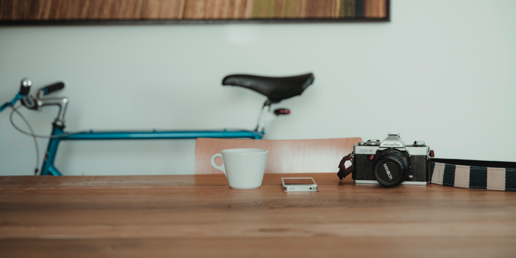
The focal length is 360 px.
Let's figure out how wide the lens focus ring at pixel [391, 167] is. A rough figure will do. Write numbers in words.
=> sixty-five millimetres
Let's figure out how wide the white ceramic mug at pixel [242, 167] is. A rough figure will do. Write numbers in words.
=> ninety-three millimetres
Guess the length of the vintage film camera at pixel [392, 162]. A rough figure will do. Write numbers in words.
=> one hundred thirty-eight millimetres
